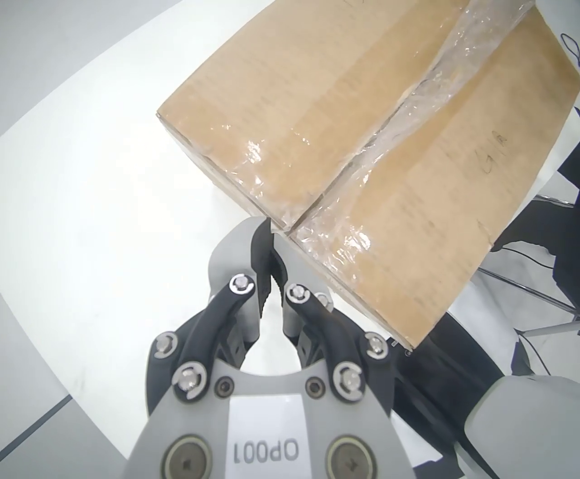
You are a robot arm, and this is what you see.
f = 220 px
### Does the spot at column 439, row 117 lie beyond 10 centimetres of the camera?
Yes

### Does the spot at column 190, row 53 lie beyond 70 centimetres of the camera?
No

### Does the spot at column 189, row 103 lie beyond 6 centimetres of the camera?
Yes

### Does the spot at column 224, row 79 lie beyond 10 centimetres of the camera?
Yes

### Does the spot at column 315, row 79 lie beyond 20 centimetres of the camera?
No

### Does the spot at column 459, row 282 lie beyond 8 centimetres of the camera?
Yes

